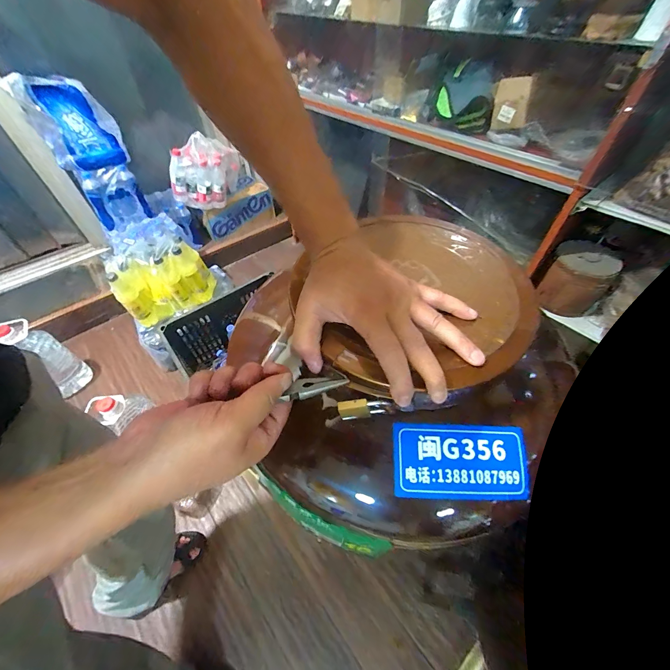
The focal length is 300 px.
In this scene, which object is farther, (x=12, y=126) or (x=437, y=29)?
(x=12, y=126)

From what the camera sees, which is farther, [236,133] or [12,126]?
[12,126]

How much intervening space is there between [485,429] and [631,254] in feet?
3.104

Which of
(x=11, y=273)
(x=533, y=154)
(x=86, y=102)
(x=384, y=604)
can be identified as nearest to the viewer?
(x=533, y=154)

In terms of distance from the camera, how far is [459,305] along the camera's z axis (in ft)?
0.900

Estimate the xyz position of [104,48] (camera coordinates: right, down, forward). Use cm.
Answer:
(-118.8, -147.6, 155.4)

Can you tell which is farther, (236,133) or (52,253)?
(52,253)

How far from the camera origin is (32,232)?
1.544 m

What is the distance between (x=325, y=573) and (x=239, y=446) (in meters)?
0.920

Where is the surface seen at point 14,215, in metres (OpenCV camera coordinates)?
(-1.576, -0.589, 1.486)

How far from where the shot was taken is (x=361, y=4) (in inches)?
34.93

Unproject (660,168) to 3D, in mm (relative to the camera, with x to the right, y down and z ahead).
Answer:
(662, -338, 614)

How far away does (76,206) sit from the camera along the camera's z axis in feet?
4.820

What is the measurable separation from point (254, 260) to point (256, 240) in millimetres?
122

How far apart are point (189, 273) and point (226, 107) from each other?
959 millimetres

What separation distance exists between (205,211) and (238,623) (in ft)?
5.694

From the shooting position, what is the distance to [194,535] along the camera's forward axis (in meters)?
0.918

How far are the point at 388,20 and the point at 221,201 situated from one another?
1.087 m

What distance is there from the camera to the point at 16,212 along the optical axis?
148.6 centimetres

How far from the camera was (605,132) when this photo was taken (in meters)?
0.699

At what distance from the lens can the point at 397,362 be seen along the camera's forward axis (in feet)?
0.744

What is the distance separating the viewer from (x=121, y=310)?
150.9 cm

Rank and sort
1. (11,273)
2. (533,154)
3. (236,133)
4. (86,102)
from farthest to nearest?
(11,273) → (86,102) → (533,154) → (236,133)
